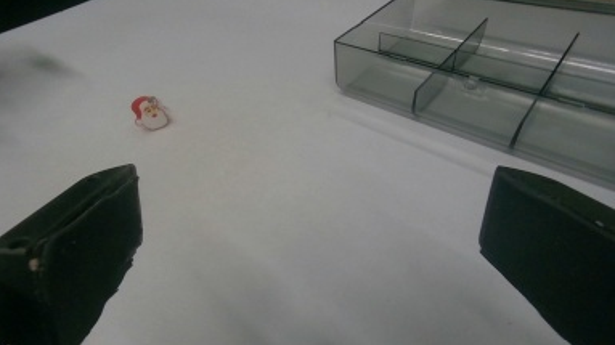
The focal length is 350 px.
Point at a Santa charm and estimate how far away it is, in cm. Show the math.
Pixel: (150, 114)
Edges: (141, 96), (157, 129)
Size in the image = √((157 - 141)² + (129 - 96)²) = 37 px
True size ≈ 2.7 cm
Depth = focal length × true size / size in the image = 350 × 2.7 / 37 = 25.5 cm
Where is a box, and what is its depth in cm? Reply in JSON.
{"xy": [488, 63], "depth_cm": 26.0}
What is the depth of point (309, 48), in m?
0.328
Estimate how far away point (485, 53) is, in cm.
27.5
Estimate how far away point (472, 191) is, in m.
0.189
